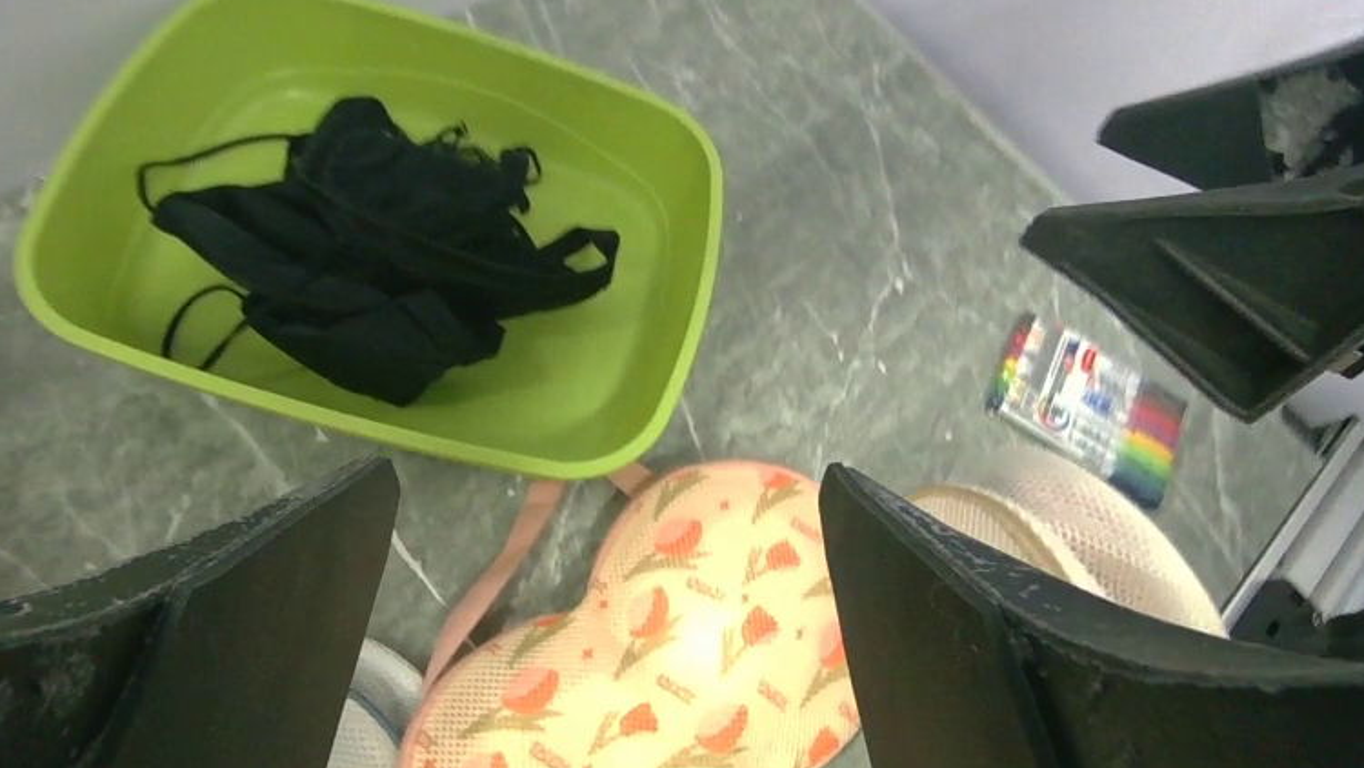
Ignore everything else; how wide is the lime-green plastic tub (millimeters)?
361 mm
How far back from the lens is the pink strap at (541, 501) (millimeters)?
474 mm
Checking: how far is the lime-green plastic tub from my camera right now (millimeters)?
519 mm
